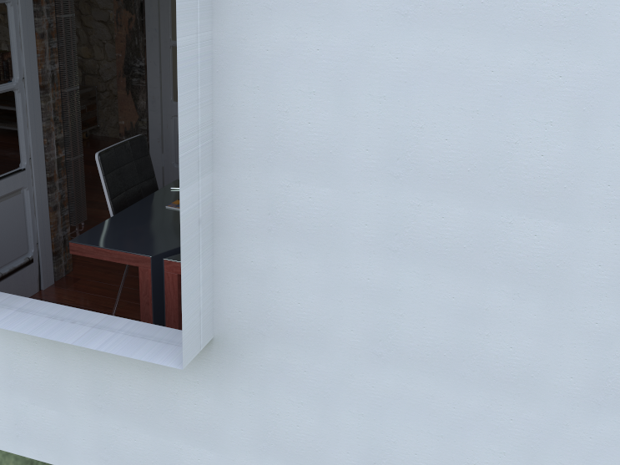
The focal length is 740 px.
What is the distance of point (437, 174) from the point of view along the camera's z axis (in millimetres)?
2020

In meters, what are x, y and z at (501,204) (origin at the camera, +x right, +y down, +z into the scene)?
(0.52, -0.07, 1.99)

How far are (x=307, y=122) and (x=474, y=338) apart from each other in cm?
79

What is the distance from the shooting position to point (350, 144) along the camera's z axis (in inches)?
81.7

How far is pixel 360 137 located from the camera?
2.06 metres

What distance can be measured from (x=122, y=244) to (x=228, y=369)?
975 millimetres

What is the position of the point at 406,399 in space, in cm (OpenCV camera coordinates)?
(30, 51, 230)

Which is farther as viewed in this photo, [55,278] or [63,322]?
[55,278]

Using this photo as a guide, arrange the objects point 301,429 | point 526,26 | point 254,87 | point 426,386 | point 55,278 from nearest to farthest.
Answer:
point 526,26
point 254,87
point 426,386
point 301,429
point 55,278

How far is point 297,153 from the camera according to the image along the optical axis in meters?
2.14

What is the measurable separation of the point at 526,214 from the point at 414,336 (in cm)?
51

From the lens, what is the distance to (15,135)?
7160mm

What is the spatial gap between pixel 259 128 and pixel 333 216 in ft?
1.10

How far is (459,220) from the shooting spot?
6.71 feet

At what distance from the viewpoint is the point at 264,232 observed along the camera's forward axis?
2.26 m

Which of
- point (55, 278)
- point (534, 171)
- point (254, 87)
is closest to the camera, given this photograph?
point (534, 171)

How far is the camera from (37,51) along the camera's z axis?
383 centimetres

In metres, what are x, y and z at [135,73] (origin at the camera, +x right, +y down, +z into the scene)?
(-1.31, -1.19, 5.52)

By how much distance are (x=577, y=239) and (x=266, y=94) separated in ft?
3.10

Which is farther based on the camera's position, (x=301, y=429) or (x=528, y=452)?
(x=301, y=429)

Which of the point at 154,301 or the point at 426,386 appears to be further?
the point at 154,301

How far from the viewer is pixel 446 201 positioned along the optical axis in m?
2.04

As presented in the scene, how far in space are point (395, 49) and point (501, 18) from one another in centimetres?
29
